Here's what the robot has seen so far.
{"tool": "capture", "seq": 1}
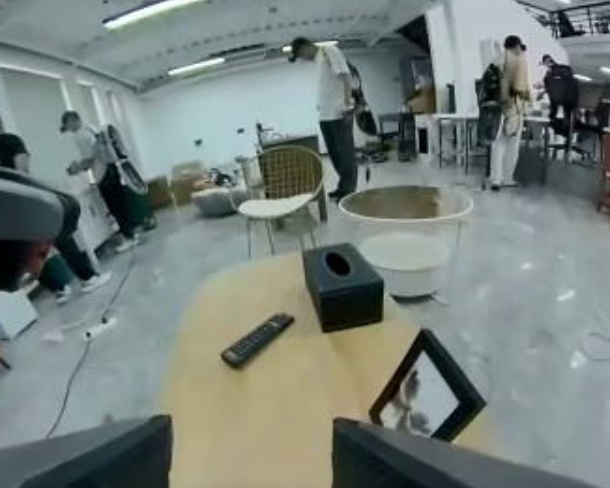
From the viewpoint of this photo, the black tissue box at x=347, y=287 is 0.52 meters away.
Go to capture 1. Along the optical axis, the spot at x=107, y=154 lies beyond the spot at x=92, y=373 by 1.38 meters.
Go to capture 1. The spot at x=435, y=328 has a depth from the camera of 1.15 meters.
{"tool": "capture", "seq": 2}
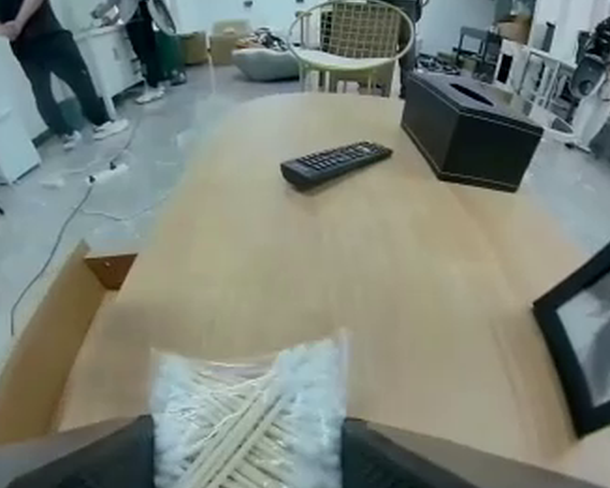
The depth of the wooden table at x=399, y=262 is 0.24 meters.
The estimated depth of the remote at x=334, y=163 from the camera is 0.33 meters.
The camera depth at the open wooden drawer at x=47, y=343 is 0.22 meters.
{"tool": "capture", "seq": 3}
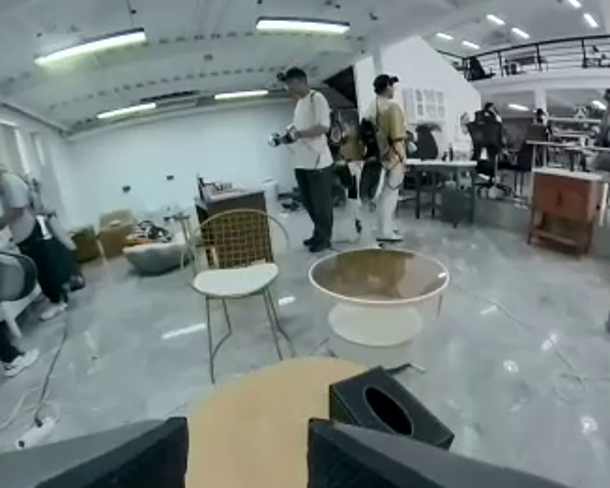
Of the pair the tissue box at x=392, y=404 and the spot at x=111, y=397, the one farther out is the spot at x=111, y=397.
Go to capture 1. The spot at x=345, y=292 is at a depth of 0.51 meters.
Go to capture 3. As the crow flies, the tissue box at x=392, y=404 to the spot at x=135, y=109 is 6.06 meters.
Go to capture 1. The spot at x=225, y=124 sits 5.22 meters from the camera.
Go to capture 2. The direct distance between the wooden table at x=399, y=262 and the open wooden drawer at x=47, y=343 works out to 0.38 meters.
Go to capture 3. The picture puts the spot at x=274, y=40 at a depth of 3.76 meters.
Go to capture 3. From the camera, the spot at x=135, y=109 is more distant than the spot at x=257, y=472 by 4.17 meters.
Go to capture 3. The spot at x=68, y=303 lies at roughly 2.13 meters from the camera.
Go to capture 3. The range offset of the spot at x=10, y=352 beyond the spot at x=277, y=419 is 0.61 meters.
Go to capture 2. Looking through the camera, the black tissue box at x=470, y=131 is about 0.31 meters away.
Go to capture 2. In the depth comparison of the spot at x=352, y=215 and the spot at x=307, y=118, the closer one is the spot at x=352, y=215.
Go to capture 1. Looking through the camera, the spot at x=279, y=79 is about 5.19 meters away.
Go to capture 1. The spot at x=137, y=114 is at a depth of 4.83 meters.
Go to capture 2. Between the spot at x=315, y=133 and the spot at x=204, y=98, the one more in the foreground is the spot at x=315, y=133.
